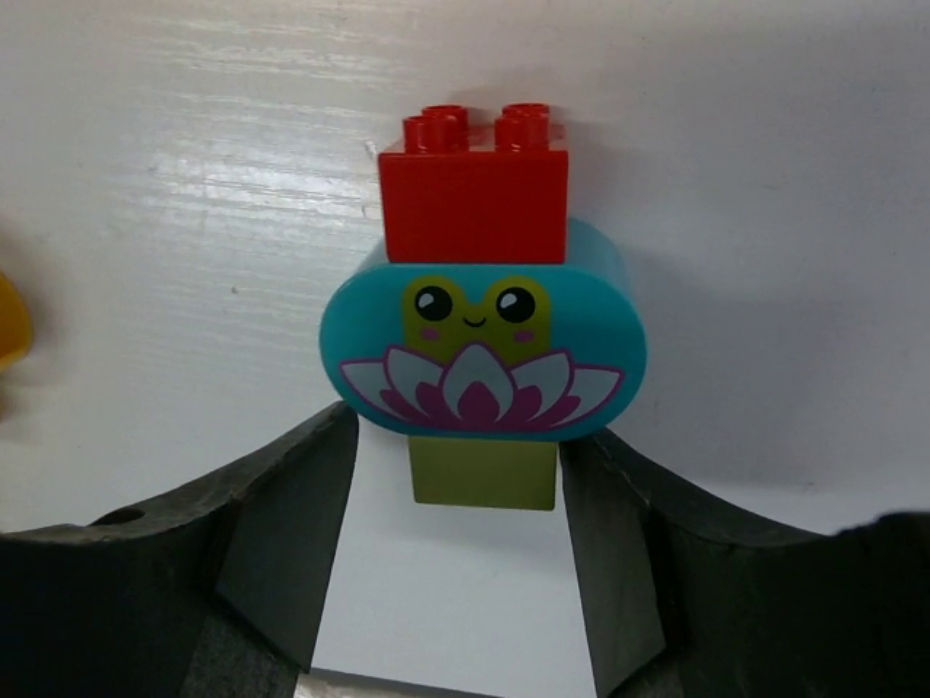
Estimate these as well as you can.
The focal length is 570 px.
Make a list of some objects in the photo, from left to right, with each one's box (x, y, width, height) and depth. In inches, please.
- yellow object: [0, 273, 33, 98]; 6.0 in
- red toy block: [379, 105, 189, 160]; 3.6 in
- yellow object: [403, 275, 148, 91]; 3.9 in
- yellow object: [408, 436, 150, 74]; 5.0 in

